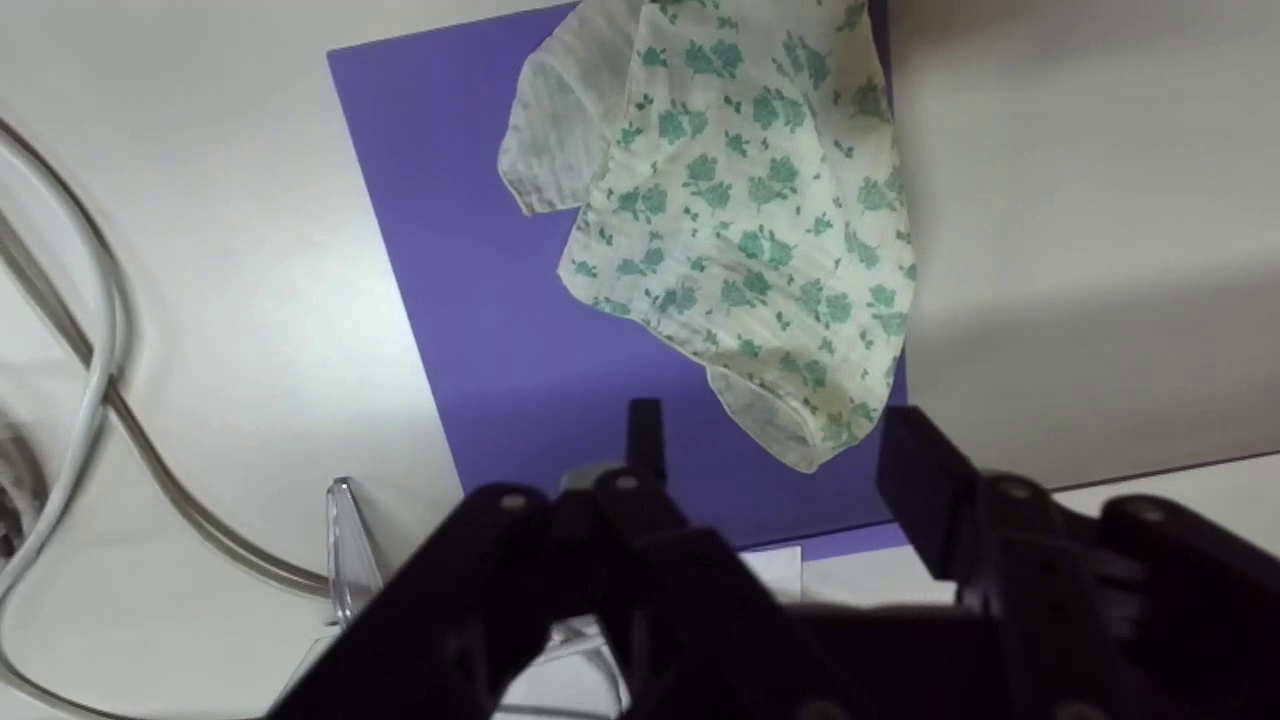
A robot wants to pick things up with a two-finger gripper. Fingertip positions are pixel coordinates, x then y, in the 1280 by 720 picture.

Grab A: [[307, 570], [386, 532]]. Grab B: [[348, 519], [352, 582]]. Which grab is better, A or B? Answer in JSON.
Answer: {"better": "A", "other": "slips"}

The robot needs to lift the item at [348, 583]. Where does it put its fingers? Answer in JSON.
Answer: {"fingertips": [[318, 546], [368, 536]]}

